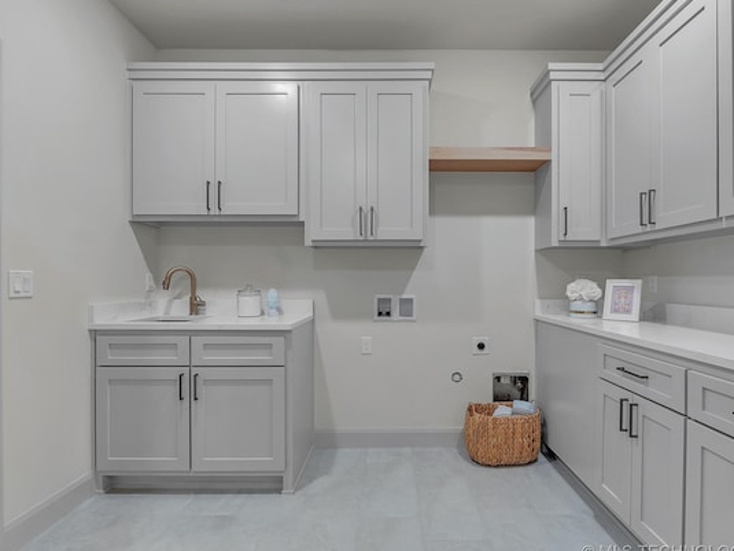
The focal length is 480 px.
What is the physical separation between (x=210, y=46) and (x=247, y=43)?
265 millimetres

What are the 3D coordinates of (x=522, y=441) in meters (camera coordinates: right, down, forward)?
(0.92, 0.99, 2.78)

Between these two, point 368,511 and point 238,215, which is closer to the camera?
point 368,511

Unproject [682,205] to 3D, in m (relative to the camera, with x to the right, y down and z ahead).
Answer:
(1.38, -0.31, 2.00)

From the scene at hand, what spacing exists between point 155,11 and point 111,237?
133 centimetres

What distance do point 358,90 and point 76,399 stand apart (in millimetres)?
2241

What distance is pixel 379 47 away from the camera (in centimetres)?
318

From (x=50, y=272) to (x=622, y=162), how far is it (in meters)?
2.90

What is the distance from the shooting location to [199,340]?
99.5 inches

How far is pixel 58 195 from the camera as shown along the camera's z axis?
2.32 meters

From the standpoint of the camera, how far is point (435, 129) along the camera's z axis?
3.20 metres

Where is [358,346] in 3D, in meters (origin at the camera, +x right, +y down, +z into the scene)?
(-0.05, 0.48, 3.22)

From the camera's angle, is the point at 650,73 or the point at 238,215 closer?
the point at 650,73

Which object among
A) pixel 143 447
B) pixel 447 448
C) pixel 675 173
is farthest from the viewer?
pixel 447 448

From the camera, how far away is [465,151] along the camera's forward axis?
2855 mm

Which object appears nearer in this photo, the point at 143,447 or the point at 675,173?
the point at 675,173

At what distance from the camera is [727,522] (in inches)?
51.9

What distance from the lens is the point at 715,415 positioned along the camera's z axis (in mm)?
1379

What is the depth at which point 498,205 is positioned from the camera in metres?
3.18

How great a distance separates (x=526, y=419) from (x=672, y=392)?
132cm

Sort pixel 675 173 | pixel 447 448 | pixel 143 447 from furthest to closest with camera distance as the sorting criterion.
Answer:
pixel 447 448, pixel 143 447, pixel 675 173

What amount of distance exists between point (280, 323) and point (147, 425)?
2.85ft

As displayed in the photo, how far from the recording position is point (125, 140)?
114 inches
